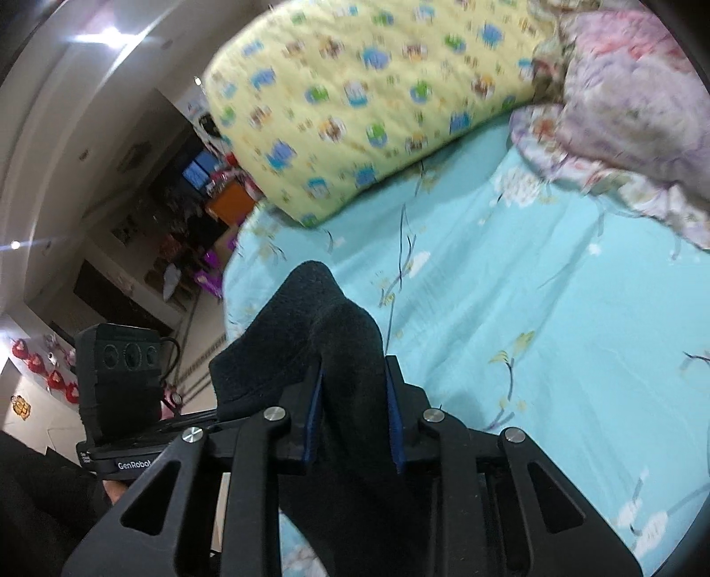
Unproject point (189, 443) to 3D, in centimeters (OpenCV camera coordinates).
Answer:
(-4.8, 4.4, 6.1)

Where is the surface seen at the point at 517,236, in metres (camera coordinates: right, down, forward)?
(0.143, -0.049, 0.203)

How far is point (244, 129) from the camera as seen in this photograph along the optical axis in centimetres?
26.9

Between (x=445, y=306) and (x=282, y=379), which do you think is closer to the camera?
(x=282, y=379)

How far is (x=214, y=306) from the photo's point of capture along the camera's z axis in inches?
107.10

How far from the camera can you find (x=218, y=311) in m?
2.55

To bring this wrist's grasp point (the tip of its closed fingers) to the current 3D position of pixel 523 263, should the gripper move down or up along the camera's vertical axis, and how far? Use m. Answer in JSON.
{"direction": "up", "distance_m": 0.060}

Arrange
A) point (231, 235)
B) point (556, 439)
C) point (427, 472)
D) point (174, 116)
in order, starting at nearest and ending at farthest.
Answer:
1. point (427, 472)
2. point (556, 439)
3. point (231, 235)
4. point (174, 116)

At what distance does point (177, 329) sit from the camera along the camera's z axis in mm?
3300

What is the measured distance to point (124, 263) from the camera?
2868 millimetres

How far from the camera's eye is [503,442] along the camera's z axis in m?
0.06

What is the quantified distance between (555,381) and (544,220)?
139mm

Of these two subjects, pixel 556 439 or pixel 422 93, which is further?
pixel 422 93

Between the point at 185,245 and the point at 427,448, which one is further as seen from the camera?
the point at 185,245

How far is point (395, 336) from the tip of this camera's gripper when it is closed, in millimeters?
111

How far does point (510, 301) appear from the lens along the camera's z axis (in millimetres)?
182

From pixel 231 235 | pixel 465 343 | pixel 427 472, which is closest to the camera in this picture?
pixel 427 472

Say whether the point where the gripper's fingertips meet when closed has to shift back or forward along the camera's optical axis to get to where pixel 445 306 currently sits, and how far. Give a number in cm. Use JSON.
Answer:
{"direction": "forward", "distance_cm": 8.8}

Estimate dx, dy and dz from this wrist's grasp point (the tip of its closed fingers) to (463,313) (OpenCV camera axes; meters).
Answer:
(0.087, -0.021, 0.075)

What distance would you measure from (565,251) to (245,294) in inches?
15.33

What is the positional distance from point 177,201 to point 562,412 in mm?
4819

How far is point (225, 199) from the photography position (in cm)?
202.8

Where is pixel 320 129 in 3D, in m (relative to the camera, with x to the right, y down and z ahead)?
(-0.036, -0.184, 0.266)

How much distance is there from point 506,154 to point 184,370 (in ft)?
10.43

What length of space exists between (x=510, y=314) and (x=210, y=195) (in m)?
2.50

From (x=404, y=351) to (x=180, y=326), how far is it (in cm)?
397.6

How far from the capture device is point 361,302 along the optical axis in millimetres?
284
